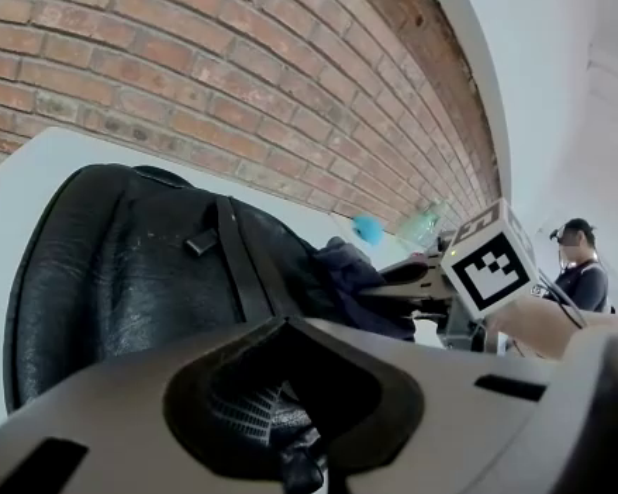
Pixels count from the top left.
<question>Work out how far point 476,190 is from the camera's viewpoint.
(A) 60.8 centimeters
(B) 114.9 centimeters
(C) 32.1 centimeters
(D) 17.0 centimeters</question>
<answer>B</answer>
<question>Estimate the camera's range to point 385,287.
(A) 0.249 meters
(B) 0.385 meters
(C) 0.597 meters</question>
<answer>A</answer>
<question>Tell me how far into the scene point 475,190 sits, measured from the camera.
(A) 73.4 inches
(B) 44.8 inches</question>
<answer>B</answer>
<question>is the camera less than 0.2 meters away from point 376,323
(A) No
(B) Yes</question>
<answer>A</answer>
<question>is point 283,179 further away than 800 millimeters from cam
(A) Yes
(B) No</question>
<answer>B</answer>
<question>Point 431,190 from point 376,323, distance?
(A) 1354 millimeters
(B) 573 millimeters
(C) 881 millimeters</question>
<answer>C</answer>
